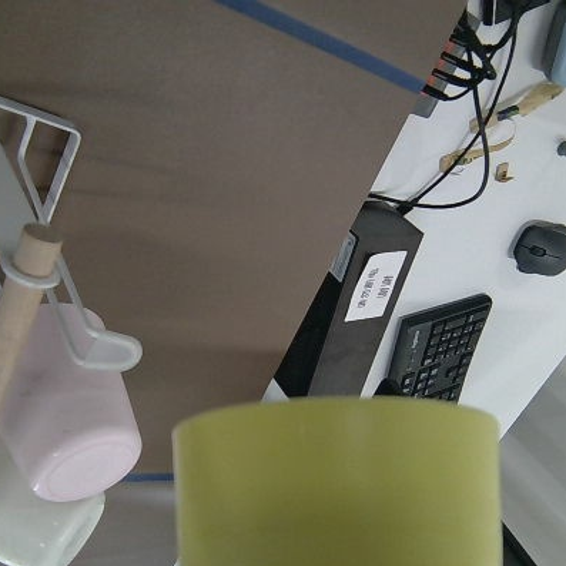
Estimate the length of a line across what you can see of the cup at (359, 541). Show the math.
True size ≈ 6.4 cm
Edge pixels: (178, 541), (499, 541)
Size in pixels = 499 − 178 = 321 px
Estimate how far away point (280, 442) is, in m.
0.119
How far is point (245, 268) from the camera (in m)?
0.507
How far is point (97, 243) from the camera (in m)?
0.432
